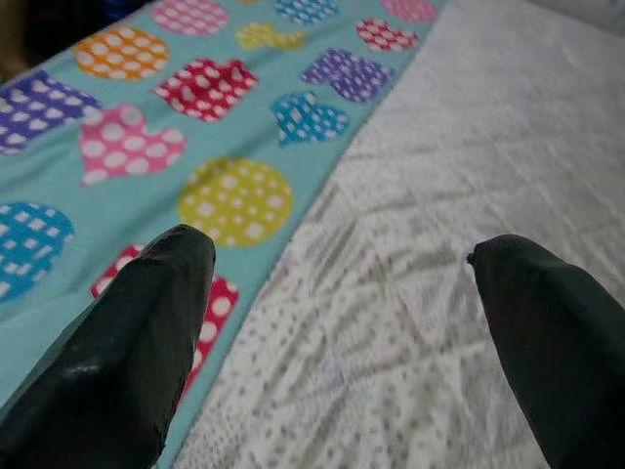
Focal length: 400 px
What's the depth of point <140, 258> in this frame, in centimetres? About 8 cm.
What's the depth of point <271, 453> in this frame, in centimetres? About 23 cm.
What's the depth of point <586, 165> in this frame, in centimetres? About 45 cm.
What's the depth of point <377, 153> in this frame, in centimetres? About 40 cm.
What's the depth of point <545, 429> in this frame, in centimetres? About 7 cm.
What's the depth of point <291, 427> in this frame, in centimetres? About 24 cm.
